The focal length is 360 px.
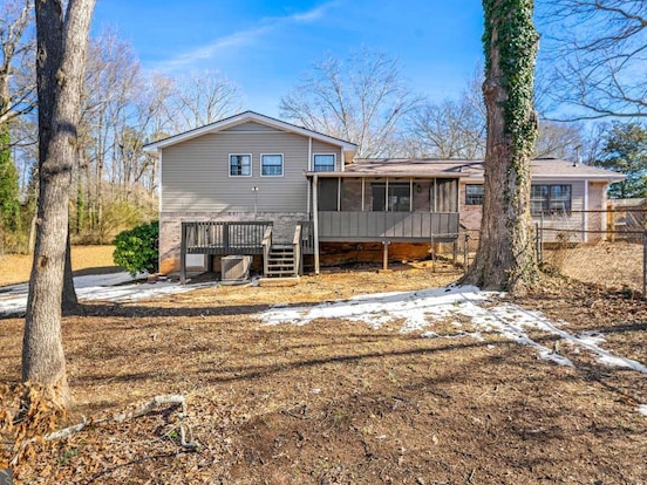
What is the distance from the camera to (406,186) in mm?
14640

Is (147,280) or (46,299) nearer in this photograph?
(46,299)

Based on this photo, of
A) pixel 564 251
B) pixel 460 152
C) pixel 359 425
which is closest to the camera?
pixel 359 425

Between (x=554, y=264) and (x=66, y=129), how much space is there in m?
8.56

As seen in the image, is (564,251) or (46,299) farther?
(564,251)

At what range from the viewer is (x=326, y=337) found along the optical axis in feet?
15.6

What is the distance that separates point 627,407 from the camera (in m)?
2.90

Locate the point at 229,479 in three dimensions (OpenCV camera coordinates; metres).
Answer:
(-0.58, 1.45, 2.21)

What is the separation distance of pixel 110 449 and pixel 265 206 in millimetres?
10855

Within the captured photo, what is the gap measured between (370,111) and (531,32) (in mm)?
21125

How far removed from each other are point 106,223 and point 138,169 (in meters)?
6.18

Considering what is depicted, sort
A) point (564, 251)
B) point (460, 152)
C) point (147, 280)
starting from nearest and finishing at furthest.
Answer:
point (564, 251) < point (147, 280) < point (460, 152)

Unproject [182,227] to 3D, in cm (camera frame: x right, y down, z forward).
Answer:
(-434, -45, 1105)

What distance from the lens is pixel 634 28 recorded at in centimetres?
945

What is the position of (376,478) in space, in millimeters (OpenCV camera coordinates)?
(318, 1419, 2199)

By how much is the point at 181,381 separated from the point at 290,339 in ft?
4.94

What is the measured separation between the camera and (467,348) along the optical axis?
4213mm

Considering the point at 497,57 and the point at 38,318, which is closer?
the point at 38,318

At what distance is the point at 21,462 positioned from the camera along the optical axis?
6.88ft

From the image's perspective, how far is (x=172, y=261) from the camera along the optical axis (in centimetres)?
1260

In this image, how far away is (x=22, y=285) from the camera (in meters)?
12.0

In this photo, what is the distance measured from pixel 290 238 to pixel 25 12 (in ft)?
50.6

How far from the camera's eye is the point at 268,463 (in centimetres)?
236
